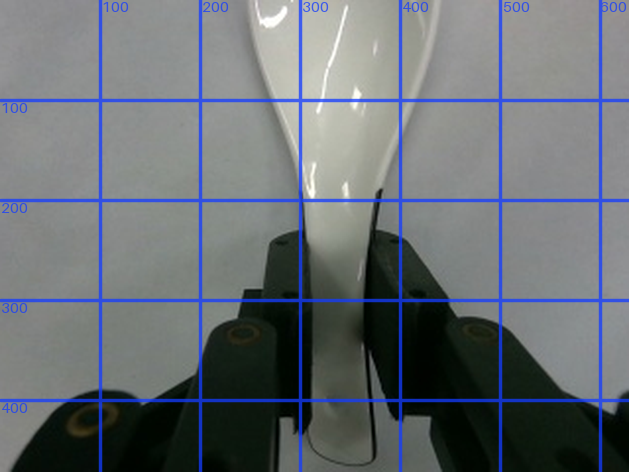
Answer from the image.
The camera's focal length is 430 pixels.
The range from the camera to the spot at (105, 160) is 0.10 meters.
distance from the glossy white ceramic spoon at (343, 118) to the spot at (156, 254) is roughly 0.06 meters
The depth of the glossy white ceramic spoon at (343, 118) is 0.09 meters.
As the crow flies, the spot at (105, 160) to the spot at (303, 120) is 0.05 meters.
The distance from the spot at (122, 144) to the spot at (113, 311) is 0.04 meters.
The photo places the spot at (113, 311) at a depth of 0.11 meters.
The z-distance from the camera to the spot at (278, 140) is 0.10 meters.
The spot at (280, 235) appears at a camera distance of 0.11 meters.
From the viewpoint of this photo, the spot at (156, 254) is 0.11 meters away.
